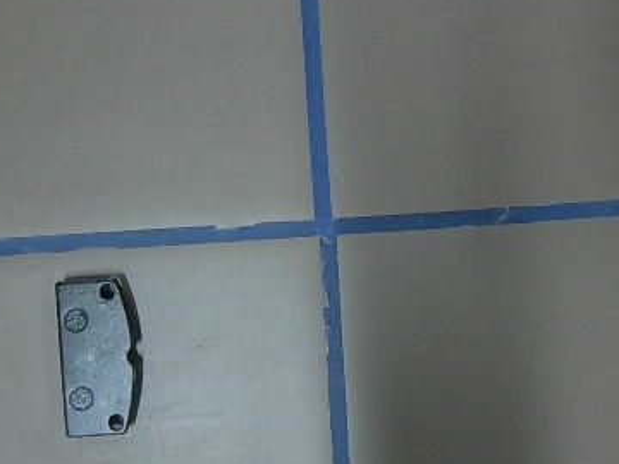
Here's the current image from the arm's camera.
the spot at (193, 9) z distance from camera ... 46.8 cm.
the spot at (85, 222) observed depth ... 47.6 cm.
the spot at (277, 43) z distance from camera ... 46.5 cm.
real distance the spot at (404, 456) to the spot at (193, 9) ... 28.8 cm.
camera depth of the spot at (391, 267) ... 46.5 cm.
